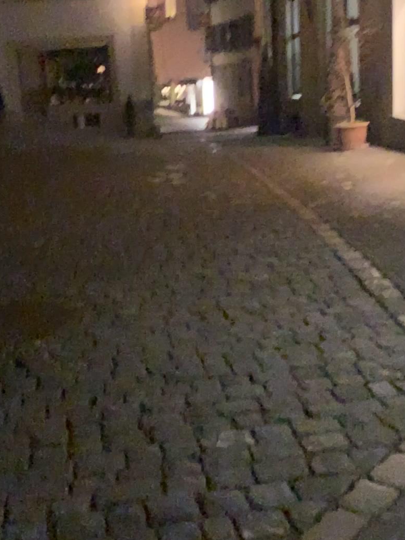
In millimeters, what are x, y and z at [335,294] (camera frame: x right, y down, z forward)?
(744, 140, 4648)

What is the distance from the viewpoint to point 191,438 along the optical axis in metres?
3.09

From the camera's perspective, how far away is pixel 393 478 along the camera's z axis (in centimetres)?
272

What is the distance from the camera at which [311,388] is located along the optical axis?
11.4 ft

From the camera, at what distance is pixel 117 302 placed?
15.5 feet

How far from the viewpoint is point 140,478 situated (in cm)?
283

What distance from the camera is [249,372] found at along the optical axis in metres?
3.66

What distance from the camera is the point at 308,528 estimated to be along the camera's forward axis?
248cm

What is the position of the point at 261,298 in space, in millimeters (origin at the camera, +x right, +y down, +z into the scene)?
(333, 163, 4679)

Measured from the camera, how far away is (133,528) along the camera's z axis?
8.34ft

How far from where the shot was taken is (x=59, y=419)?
3309 millimetres
